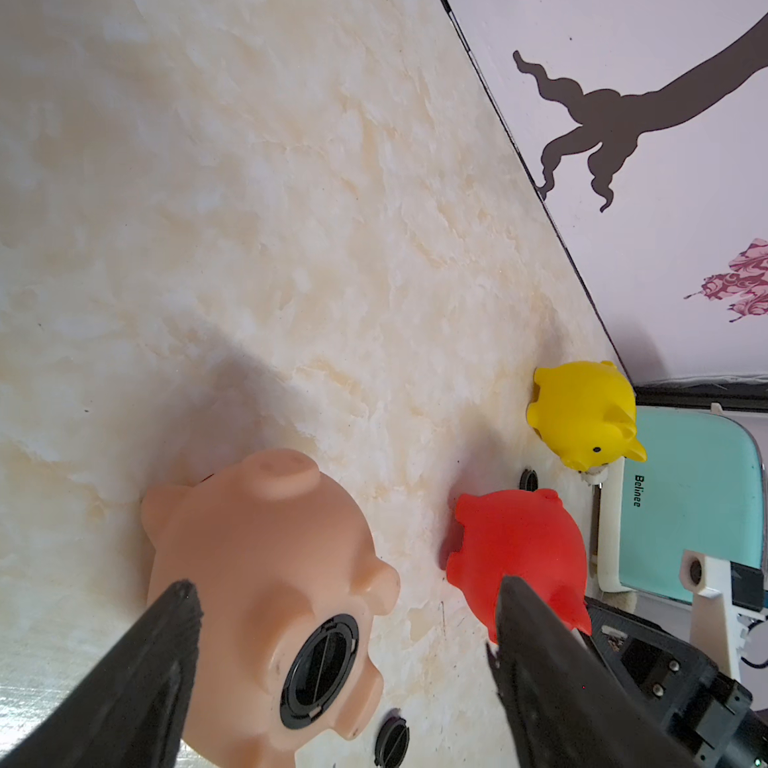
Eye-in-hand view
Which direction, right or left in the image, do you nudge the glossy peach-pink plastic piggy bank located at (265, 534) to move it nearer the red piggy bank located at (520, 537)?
Right
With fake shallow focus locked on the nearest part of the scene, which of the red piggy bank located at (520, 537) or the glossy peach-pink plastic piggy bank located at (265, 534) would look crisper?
The glossy peach-pink plastic piggy bank
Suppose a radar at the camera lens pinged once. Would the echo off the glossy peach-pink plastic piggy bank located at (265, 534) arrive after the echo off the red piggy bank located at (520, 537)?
No
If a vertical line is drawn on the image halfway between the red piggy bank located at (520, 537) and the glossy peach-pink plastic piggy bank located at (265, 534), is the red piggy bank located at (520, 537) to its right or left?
Right
